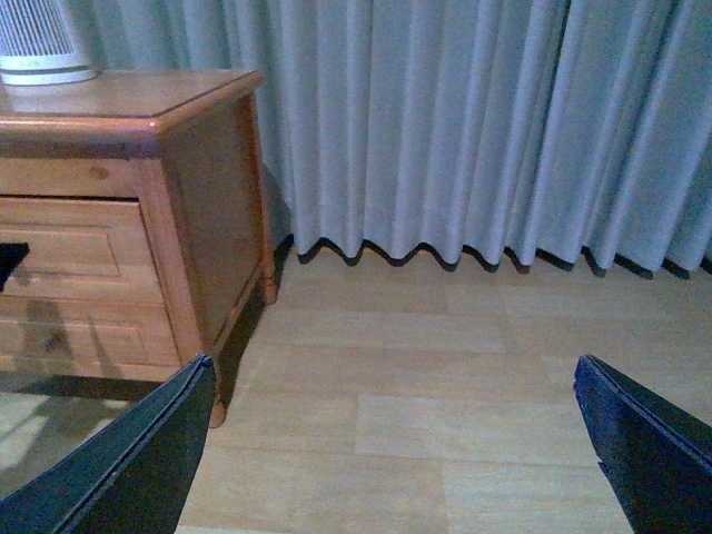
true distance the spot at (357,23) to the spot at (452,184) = 0.409 metres
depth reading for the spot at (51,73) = 0.667 metres
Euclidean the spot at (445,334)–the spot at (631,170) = 0.545 metres
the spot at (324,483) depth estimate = 0.647 metres
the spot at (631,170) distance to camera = 0.964 metres
